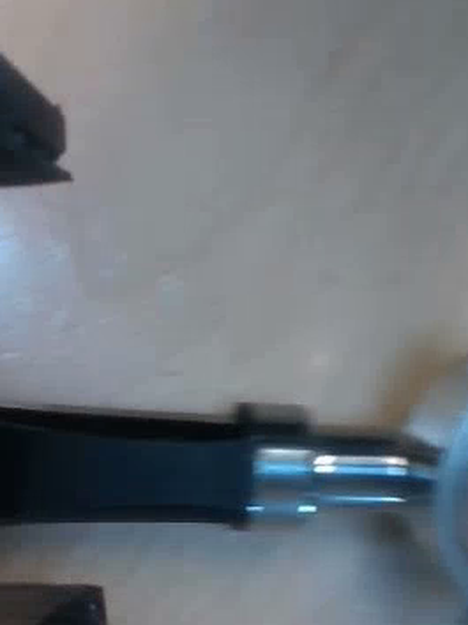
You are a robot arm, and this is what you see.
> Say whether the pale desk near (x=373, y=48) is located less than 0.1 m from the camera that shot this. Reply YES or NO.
NO
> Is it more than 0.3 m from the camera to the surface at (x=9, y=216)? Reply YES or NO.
NO
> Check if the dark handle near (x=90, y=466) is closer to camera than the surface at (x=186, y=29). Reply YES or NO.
YES
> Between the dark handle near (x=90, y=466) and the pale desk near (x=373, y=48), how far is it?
~0.118 m
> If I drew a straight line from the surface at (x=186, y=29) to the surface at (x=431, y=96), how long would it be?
~0.060 m
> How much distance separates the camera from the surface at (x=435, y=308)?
~0.257 m
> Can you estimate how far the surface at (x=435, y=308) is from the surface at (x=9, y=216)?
~0.101 m
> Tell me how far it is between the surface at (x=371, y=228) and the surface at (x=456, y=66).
~0.044 m
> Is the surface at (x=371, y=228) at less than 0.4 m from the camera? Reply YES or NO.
YES
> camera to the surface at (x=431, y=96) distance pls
~0.257 m
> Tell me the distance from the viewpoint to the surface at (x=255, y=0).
~0.248 m
